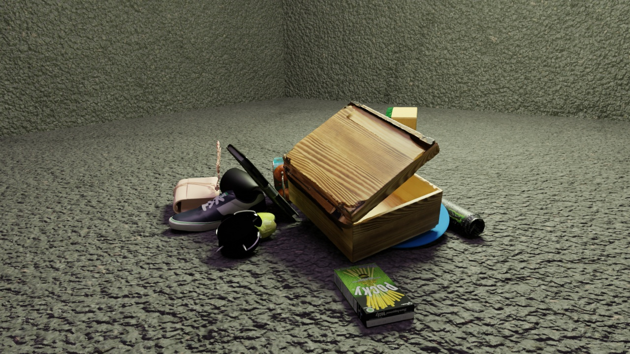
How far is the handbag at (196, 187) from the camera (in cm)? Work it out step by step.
Edge pixels: (218, 140), (175, 213)
True size across the line of sight ~ 22.1 cm
Apparent size = sqrt((218 - 175)**2 + (213 - 140)**2) = 85 px
Focal length ~ 450 px
Depth = focal length * true size / apparent size = 450 * 22.1 / 85 = 117.0 cm
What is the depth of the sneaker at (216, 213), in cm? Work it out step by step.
Edge pixels: (172, 229), (262, 193)
True size across the line of sight ~ 23.5 cm
Apparent size = sqrt((262 - 172)**2 + (229 - 193)**2) = 97 px
Depth = focal length * true size / apparent size = 450 * 23.5 / 97 = 109.0 cm
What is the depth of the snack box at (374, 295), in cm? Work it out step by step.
Edge pixels: (334, 270), (413, 317)
True size across the line of sight ~ 15.4 cm
Apparent size = sqrt((413 - 334)**2 + (317 - 270)**2) = 92 px
Depth = focal length * true size / apparent size = 450 * 15.4 / 92 = 75.3 cm
